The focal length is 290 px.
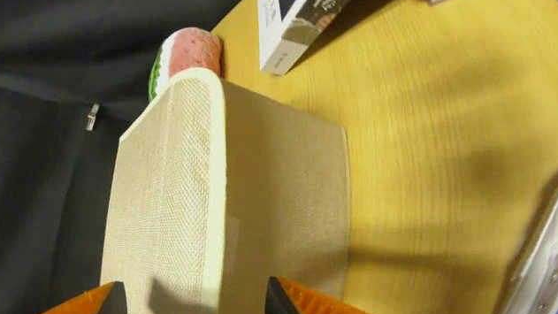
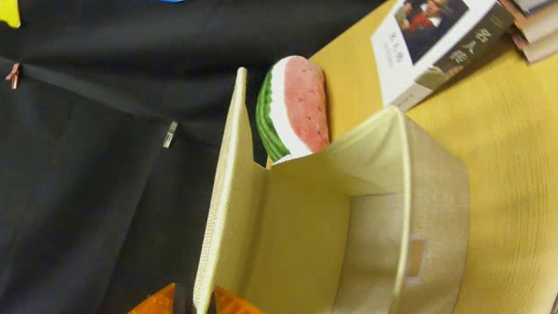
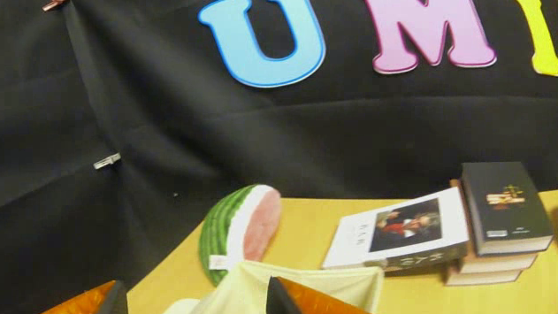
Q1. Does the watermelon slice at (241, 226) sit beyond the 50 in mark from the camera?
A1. No.

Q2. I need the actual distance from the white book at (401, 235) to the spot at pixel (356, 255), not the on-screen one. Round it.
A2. About 4 in, straight-line.

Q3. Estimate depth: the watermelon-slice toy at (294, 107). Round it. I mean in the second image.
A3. Close to 21 in.

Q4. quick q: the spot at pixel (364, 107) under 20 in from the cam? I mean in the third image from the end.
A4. Yes.

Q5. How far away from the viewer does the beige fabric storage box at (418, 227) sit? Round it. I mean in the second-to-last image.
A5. About 7 in.

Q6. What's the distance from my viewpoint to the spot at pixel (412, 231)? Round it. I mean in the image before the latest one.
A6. 7 in or so.

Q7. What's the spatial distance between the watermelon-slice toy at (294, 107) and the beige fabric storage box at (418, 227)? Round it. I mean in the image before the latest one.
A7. Approximately 15 in.

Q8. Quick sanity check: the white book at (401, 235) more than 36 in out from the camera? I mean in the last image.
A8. No.

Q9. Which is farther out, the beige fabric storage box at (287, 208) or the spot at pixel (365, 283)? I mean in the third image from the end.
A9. It's the spot at pixel (365, 283).

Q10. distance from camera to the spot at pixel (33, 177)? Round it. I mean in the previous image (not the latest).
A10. Estimated at 28 in.

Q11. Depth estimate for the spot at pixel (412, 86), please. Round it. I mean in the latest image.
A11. Estimated at 27 in.

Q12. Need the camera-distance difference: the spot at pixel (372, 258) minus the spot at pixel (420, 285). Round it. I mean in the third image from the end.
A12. The spot at pixel (372, 258) sits 2 in further back.

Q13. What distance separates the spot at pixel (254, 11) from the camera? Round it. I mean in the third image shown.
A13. It's 27 in away.

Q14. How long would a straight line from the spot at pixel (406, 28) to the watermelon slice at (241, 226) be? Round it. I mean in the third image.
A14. About 26 in, straight-line.

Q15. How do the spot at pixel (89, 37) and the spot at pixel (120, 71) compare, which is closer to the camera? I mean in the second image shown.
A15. The nearer one is the spot at pixel (89, 37).

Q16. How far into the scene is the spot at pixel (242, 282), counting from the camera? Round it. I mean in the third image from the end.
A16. The camera is 6 in from the spot at pixel (242, 282).

